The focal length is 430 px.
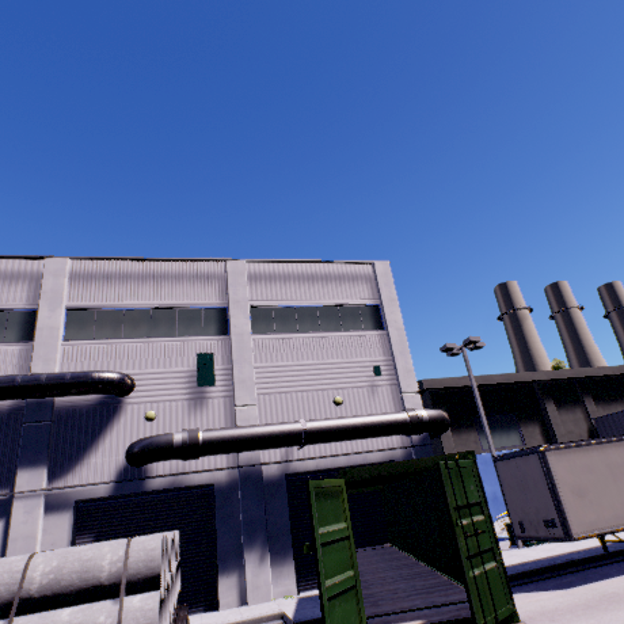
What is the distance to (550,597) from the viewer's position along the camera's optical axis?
39.3 ft

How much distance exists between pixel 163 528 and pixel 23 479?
5.36 meters

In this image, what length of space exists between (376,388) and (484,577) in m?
15.7

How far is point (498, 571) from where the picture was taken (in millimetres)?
5619

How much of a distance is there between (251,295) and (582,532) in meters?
16.1

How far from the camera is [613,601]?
10755 mm

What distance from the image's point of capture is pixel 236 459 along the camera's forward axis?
18.2 meters

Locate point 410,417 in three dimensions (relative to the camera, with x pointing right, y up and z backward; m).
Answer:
(4.36, -4.71, -19.07)

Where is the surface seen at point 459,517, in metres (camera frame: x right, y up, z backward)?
(1.87, -2.62, -5.42)

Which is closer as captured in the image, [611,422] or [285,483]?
[285,483]

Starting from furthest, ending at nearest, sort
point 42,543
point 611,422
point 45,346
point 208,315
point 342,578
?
point 611,422
point 208,315
point 45,346
point 42,543
point 342,578

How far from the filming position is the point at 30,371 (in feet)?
58.0

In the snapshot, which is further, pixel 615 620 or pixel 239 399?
pixel 239 399

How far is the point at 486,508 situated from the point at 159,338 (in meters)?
16.6

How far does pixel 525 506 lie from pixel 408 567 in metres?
6.73

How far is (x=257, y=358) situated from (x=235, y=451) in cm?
460

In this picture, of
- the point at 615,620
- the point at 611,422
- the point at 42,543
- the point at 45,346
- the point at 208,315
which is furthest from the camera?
the point at 611,422

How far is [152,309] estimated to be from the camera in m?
20.3

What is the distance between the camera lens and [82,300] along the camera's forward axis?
19.6 metres

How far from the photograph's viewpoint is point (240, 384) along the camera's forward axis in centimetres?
1938

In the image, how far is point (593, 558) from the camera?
1518 centimetres

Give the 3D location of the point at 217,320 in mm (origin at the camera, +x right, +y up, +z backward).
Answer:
(-4501, -480, -20817)

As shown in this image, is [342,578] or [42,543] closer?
[342,578]
